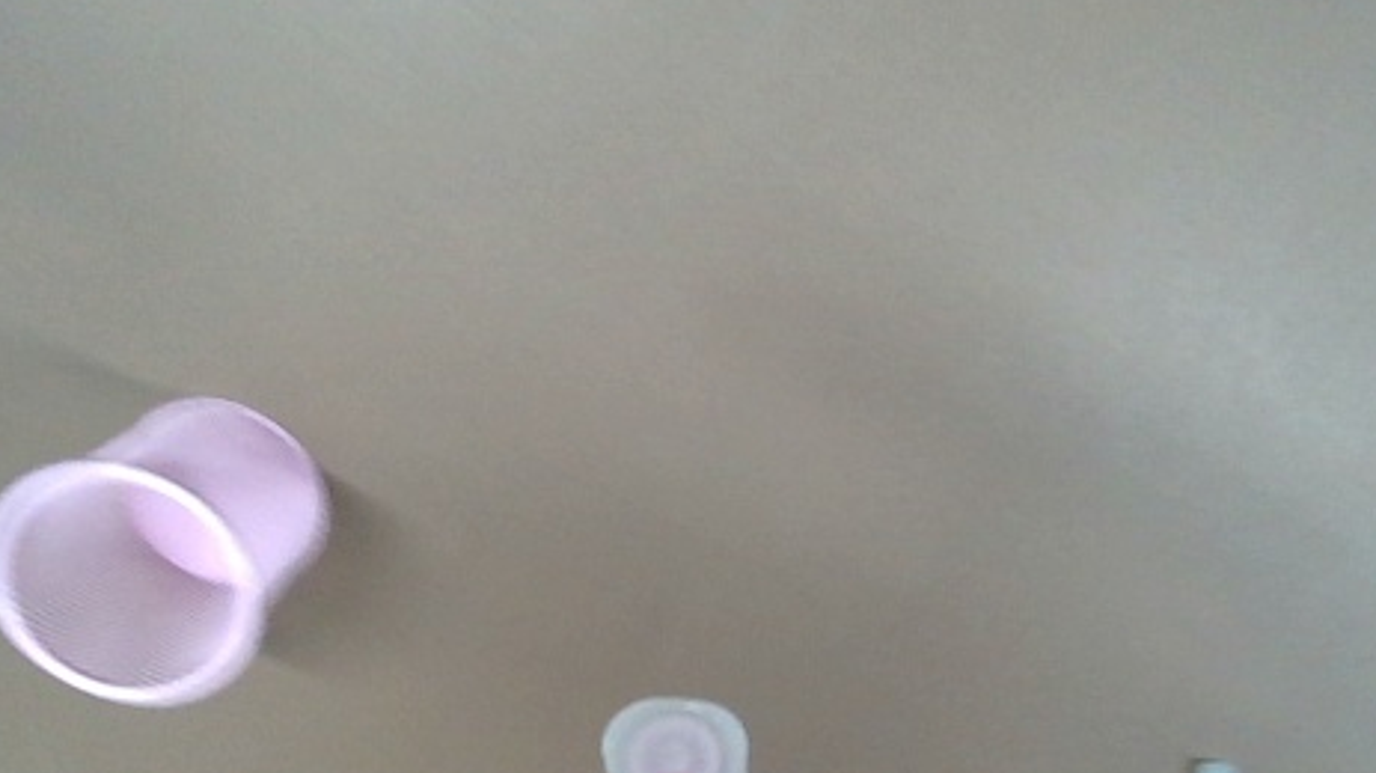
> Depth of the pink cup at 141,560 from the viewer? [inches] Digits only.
18.5
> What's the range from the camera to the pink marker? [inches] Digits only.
4.8
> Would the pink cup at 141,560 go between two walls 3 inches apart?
no
